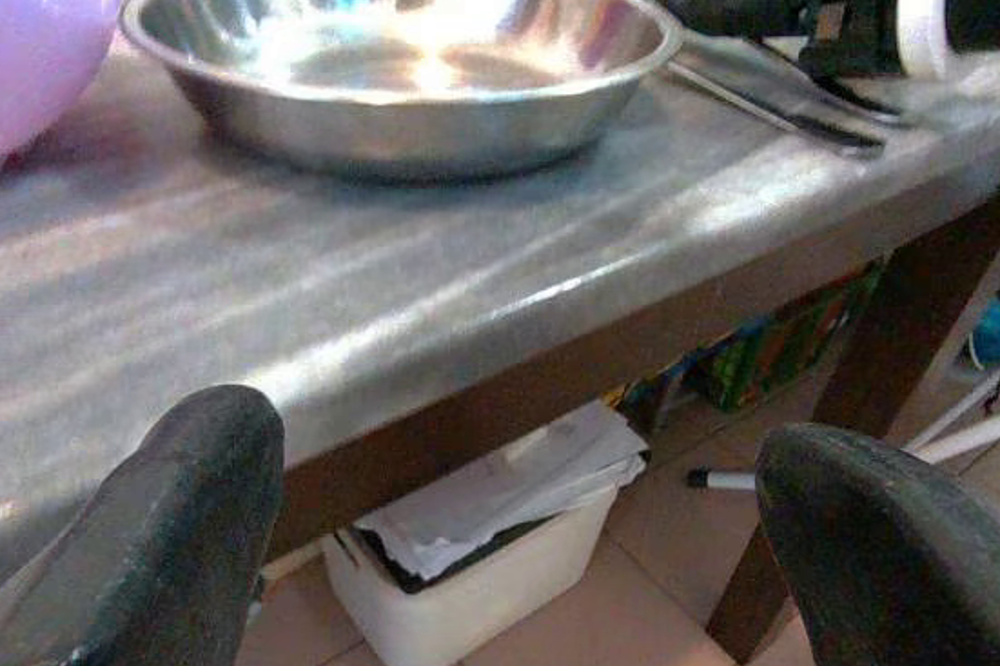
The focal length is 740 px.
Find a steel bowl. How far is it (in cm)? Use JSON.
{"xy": [394, 66], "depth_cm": 25.3}
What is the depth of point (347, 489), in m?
0.164
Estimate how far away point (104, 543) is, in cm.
6.3
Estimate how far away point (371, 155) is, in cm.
18.7
